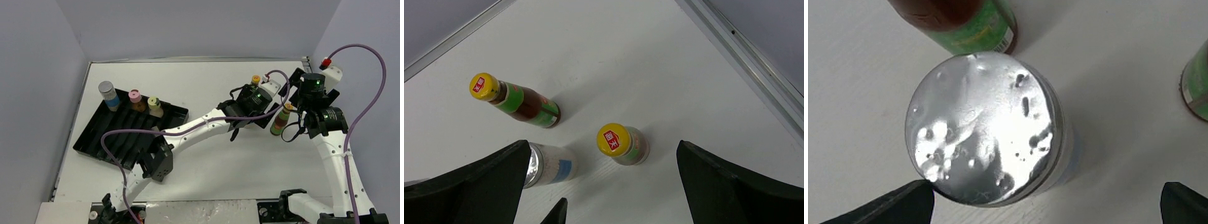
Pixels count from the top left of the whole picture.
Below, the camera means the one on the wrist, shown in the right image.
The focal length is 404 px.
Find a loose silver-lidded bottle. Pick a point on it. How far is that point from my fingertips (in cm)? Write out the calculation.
Where the fingertips would meet: pixel (1047, 188), depth ≈ 14.9 cm
Loose silver-lidded bottle: pixel (985, 129), depth ≈ 14.3 cm
Ahead = object depth - fingertip depth = 14.3 - 14.9 = -0.6 cm
Right of the fingertips ≈ -2.2 cm
Down from the fingertips ≈ -2.2 cm
Distance = √(ahead² + right² + down²) = √((-0.6)² + (-2.2)² + (-2.2)²) = 3.2 cm
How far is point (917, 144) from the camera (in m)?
0.145
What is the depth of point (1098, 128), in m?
0.286
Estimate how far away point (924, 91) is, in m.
0.146
